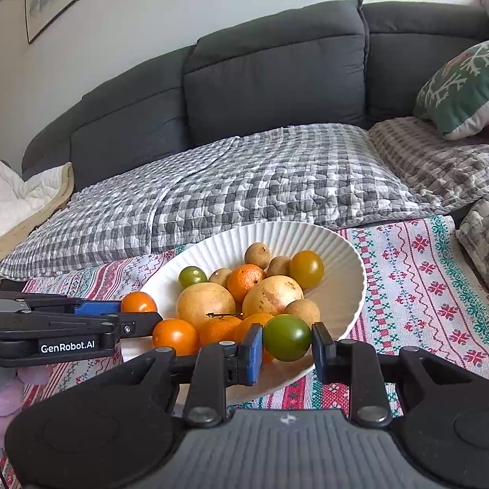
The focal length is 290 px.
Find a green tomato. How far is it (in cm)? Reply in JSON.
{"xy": [285, 333], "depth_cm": 13.4}
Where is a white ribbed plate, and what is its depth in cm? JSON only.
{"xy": [339, 294], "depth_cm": 20.9}
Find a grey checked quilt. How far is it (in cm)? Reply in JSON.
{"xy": [331, 175], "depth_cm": 35.6}
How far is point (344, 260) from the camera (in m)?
0.23
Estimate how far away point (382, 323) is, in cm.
21.3
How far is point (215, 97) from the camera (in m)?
0.75
